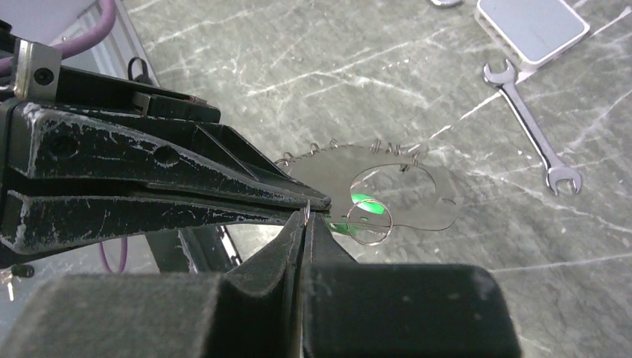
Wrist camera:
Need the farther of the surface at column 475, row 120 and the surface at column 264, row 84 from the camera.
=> The surface at column 264, row 84 is the more distant one.
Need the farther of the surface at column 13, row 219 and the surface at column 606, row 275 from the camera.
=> The surface at column 606, row 275 is the more distant one.
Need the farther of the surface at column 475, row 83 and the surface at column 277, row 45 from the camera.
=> The surface at column 277, row 45 is the more distant one.
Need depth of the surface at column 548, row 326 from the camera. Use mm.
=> The camera is 332 millimeters from the surface at column 548, row 326.
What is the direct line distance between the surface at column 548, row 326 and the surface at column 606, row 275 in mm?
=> It's about 77 millimeters.
